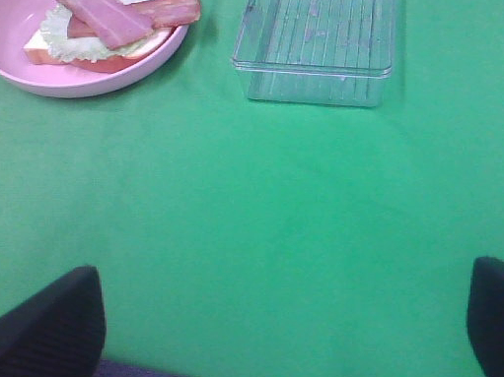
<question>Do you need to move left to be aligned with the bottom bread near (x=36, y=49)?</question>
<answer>yes</answer>
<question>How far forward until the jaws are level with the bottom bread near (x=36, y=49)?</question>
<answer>That'd be 36.2 cm.</answer>
